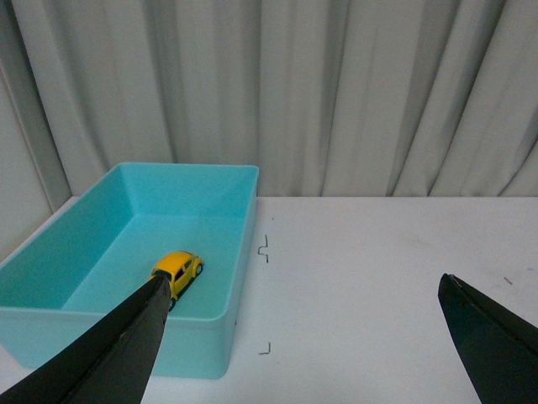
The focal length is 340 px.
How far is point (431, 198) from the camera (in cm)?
67.0
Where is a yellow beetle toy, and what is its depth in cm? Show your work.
Location: (177, 270)
Endpoints: (160, 259), (189, 283)
Size in the image = sqrt((189 - 160)^2 + (283 - 259)^2) = 38 px
Actual size: about 4.9 cm
Distance from the camera = focal length * actual size / size in the image = 340 * 4.9 / 38 = 43.8 cm
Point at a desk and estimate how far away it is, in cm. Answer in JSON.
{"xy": [378, 270], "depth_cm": 48.7}
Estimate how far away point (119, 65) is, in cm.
48.6
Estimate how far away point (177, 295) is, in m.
0.420
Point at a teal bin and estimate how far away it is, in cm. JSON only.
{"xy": [240, 252], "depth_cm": 37.1}
